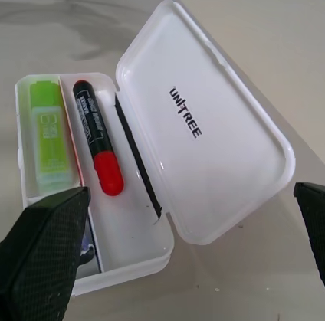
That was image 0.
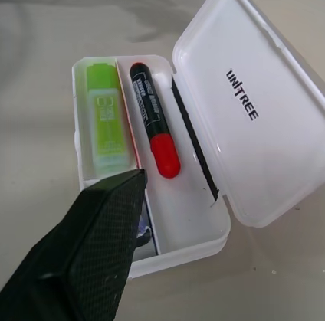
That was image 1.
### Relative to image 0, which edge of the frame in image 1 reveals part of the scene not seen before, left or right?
left

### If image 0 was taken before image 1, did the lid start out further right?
no

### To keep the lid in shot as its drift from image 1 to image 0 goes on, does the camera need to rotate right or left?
left

